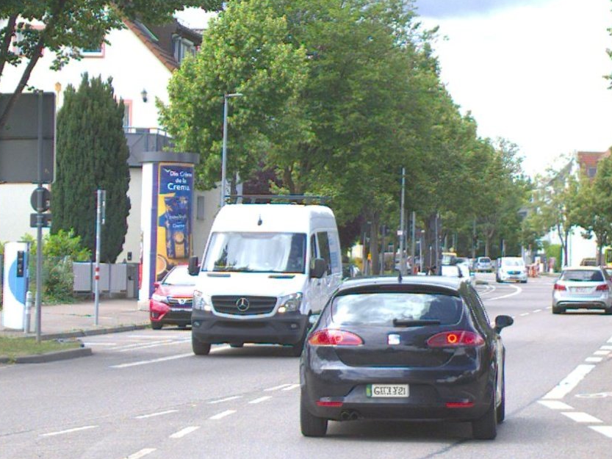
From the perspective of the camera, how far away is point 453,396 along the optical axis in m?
21.1

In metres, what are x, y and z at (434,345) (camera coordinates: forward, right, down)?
(21.17, 1.08, 0.97)

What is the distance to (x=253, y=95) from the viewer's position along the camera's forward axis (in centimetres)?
7345

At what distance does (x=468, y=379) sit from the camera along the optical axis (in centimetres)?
2114

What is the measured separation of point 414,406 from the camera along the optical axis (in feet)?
69.0

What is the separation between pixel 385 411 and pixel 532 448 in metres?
1.27

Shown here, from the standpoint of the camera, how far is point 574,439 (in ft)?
73.0

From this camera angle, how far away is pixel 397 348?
2103 centimetres

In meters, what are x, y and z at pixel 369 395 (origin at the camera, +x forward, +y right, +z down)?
(20.90, 0.53, 1.37)

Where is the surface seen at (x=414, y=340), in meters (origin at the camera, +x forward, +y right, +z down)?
(21.17, 0.91, 0.93)

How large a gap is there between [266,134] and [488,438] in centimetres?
5249

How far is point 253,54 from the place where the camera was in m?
73.9

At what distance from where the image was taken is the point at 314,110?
74.0 metres

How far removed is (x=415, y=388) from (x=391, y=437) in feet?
4.40

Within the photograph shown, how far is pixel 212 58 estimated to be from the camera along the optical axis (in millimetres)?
75119

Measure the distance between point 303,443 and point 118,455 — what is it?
2325 mm
